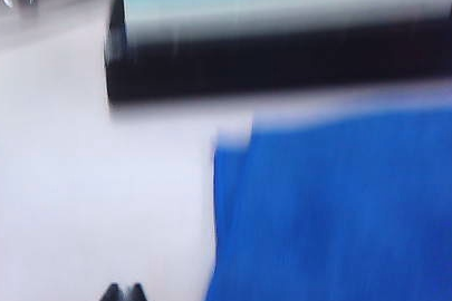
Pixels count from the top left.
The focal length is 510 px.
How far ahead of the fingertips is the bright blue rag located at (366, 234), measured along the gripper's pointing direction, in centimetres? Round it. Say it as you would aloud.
Thirteen centimetres.
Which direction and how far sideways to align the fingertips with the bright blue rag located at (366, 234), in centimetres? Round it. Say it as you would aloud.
Right eleven centimetres.
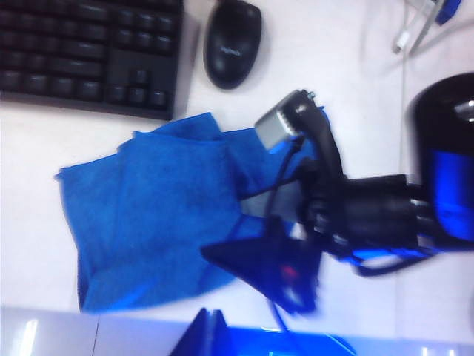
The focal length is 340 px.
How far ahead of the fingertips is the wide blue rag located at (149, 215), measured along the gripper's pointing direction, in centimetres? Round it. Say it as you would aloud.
Twenty centimetres.
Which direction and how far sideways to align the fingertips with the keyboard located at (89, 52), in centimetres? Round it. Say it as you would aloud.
Left fourteen centimetres.
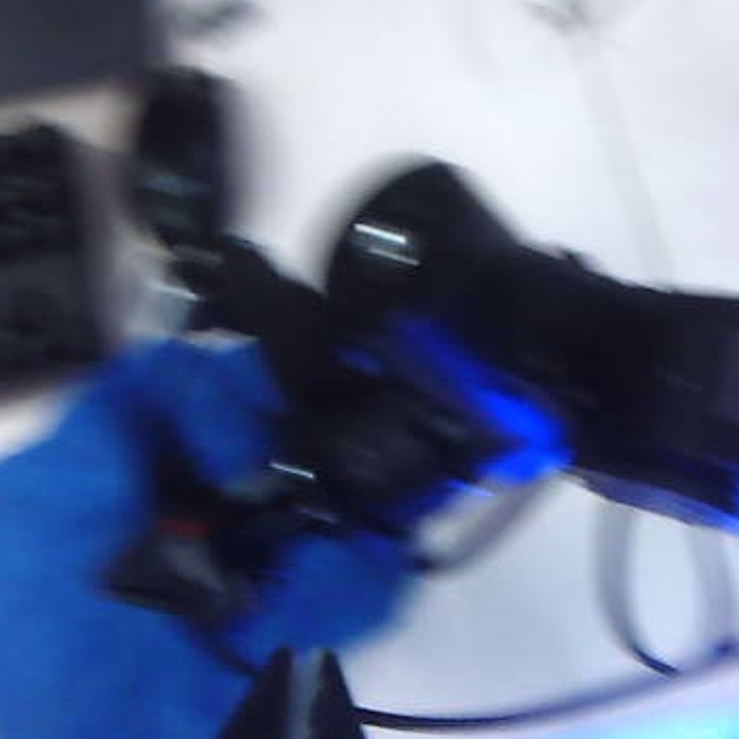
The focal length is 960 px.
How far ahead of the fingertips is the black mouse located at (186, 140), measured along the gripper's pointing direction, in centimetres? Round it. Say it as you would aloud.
Forty centimetres.
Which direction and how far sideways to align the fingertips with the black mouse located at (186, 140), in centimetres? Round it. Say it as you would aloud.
Left ten centimetres.
